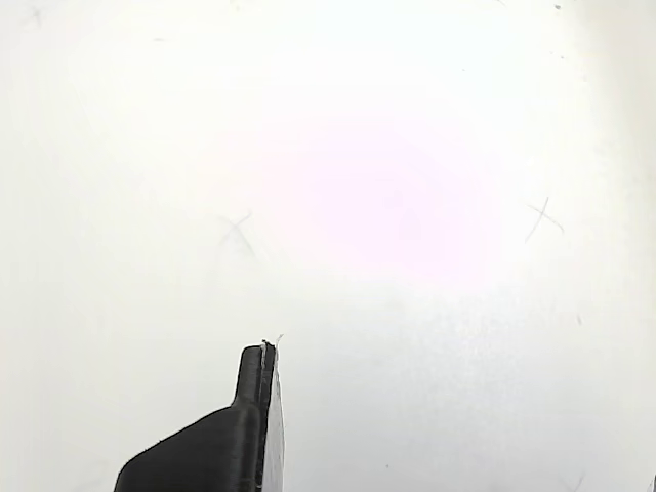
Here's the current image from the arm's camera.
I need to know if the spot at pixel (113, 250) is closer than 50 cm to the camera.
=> yes
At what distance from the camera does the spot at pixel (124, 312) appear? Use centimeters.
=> 22 cm
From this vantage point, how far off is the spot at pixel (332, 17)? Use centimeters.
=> 27 cm
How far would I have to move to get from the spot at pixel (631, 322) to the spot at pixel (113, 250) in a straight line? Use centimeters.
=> 18 cm
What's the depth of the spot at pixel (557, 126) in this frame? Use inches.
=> 10 in
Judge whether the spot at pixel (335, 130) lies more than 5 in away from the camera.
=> yes
